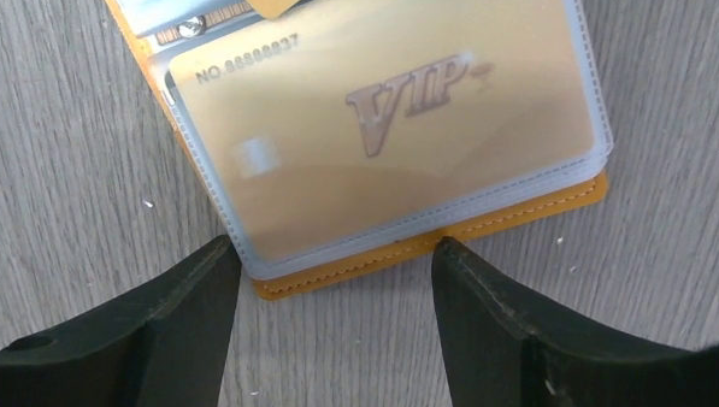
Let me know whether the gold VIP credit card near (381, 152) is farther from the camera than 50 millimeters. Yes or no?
yes
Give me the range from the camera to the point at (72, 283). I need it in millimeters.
153 millimeters
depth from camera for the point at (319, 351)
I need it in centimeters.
17.1 centimeters
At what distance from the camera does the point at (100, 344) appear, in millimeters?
70 millimeters
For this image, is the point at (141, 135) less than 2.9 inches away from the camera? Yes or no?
no
